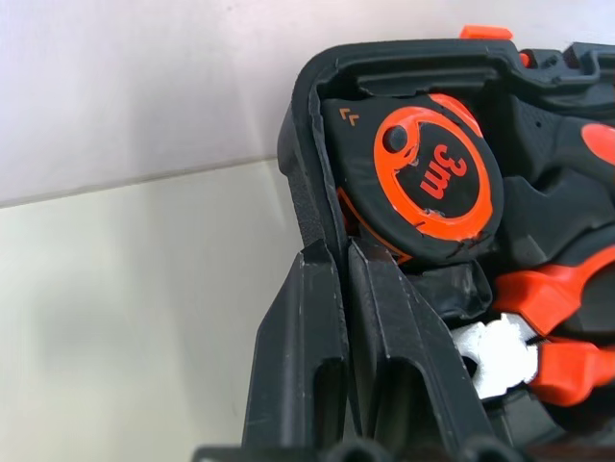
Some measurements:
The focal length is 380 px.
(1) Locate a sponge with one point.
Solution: I'd need a view that shows the sponge, and this one doesn't.
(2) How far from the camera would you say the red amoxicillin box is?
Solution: I can't tell, because I don't see any red amoxicillin box.
